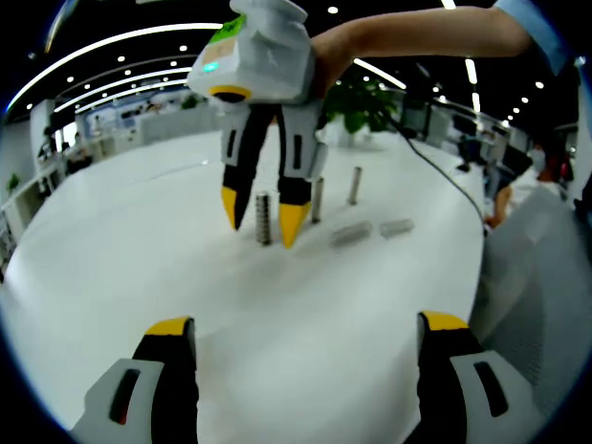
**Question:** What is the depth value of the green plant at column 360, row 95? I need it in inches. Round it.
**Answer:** 22

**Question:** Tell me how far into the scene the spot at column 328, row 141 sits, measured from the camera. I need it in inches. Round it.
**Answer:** 29

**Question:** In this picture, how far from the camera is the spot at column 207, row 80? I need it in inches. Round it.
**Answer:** 3

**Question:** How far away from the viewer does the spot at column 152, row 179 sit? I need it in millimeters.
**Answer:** 372

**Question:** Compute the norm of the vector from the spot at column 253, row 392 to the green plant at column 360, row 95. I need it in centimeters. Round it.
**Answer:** 74

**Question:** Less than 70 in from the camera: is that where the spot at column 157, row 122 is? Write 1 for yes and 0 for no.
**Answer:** 1

